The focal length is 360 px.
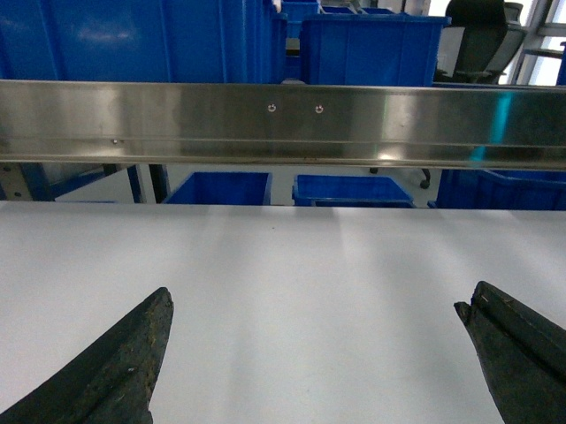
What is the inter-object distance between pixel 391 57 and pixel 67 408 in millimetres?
976

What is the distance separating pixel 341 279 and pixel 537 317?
329 millimetres

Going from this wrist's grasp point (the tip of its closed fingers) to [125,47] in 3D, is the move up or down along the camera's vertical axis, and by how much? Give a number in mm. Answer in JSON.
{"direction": "up", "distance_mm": 225}

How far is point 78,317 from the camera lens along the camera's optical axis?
0.351 metres

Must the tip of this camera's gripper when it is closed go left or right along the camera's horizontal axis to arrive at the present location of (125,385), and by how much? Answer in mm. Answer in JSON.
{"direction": "left", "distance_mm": 44}

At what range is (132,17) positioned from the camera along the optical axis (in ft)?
1.309

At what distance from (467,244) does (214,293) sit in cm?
33.3

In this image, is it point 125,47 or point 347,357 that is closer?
point 347,357

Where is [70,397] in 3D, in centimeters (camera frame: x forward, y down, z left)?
(6.3, 3.1, 3.9)

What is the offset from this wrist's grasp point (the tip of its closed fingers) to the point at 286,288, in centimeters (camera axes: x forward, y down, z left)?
(29.2, 5.1, 1.6)

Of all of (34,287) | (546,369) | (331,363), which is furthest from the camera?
(34,287)

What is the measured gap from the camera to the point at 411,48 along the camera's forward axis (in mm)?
876

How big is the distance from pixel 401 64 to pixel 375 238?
1.990 feet

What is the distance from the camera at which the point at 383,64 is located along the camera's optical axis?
2.924 feet

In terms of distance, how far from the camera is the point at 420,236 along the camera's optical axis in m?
0.490

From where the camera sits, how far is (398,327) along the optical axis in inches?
13.69

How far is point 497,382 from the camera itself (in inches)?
3.40

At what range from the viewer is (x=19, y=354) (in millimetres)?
313

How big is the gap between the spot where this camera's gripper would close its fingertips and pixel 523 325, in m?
0.048

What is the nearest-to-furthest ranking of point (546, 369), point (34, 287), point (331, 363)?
point (546, 369) < point (331, 363) < point (34, 287)

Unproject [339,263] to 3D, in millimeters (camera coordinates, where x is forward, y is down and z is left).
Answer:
(433, 52, -56)

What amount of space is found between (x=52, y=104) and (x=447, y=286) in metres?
0.510

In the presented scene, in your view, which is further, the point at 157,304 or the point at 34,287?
the point at 34,287

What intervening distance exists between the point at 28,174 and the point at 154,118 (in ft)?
1.209

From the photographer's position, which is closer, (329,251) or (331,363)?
(331,363)

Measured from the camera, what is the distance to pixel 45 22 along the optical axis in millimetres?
400

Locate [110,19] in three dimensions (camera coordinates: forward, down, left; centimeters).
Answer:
(40.1, -22.8, 20.5)
